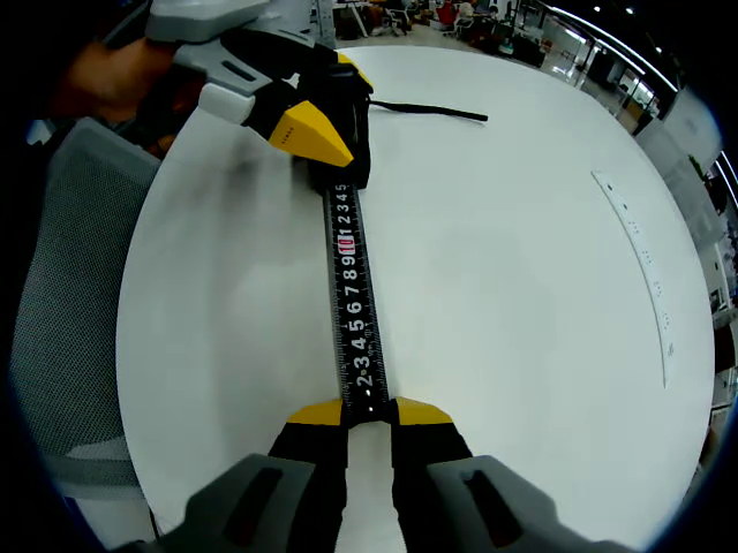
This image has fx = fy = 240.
Give me the direct distance from the surface at (533, 177) to the blade at (352, 312).
21.1 cm
If I'm looking through this camera, how far away is the surface at (251, 198)?
17.5 cm
Between the surface at (498, 345) and the surface at (540, 370), what's the distance?
3.8 cm
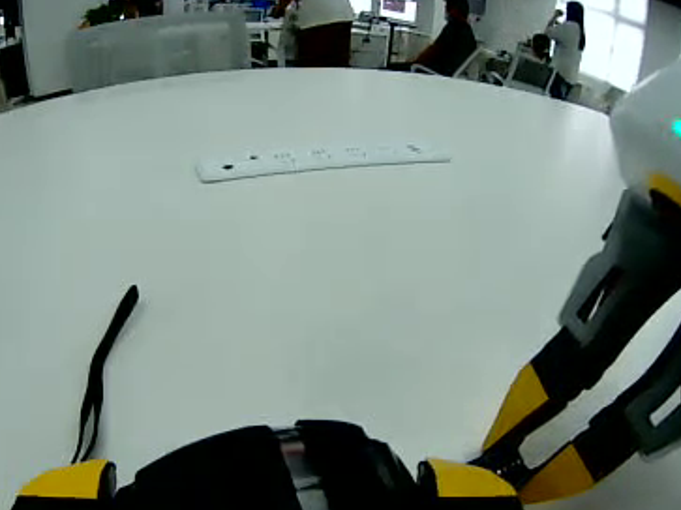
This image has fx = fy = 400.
Give me the direct distance from the surface at (246, 300) to the surface at (271, 59).
339.9 cm
If I'm looking through this camera, how far away is the surface at (40, 239)?
25.3 cm
Between the surface at (27, 355) and the surface at (529, 353), what's the distance?
30.1 cm
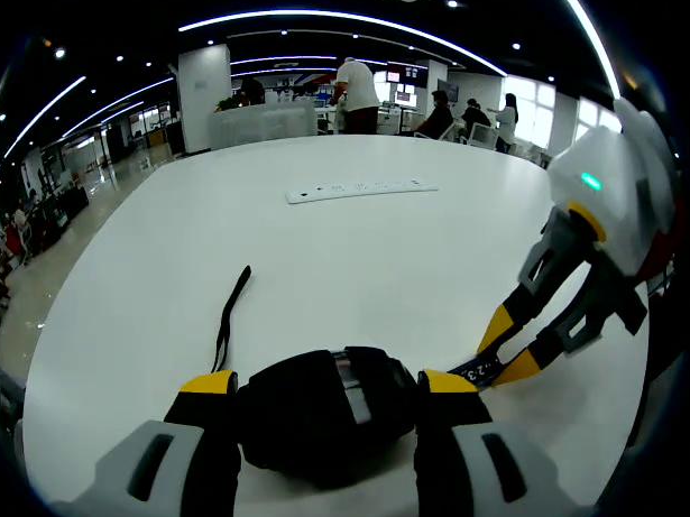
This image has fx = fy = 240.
Give me the direct distance from the surface at (525, 273) to the surface at (411, 77).
406.6 cm
If I'm looking through this camera, how far away is the surface at (364, 269)?
24.4 cm
Between the surface at (520, 368) and the surface at (368, 108), what's the distance?
299.7 cm
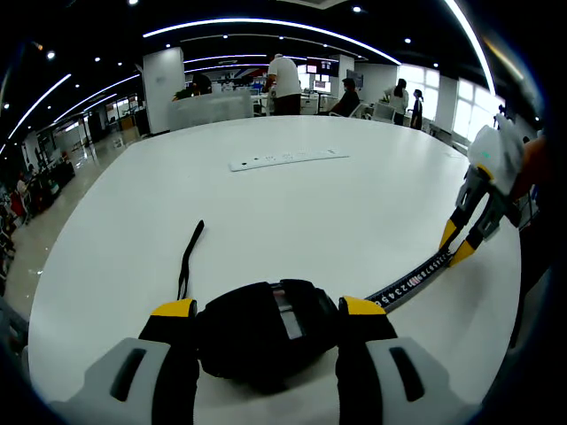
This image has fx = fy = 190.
Give me the direct distance from the black rounded tape measure case at (266, 341) to the surface at (193, 135).
74.3 cm
If I'm looking through this camera, how far away is the surface at (320, 73)?
285.4 cm
Between the surface at (318, 88) and the surface at (119, 170), what's the distance?
384.6 cm
